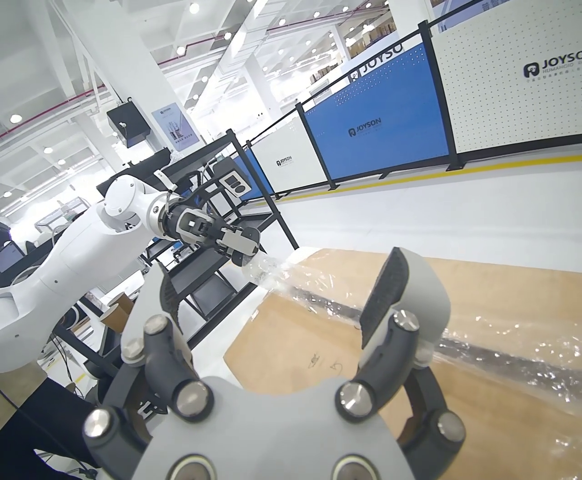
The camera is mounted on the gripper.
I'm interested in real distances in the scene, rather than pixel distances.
Q1. Determine the distance from pixel x=356, y=254 to pixel x=144, y=321.
A1. roughly 28.0 cm

Q2. what depth is pixel x=519, y=369 at
A2. 12.5 cm.

Q3. Work out how far pixel x=135, y=375 is from the camera's viewpoint.
A3. Roughly 7.2 cm from the viewpoint.

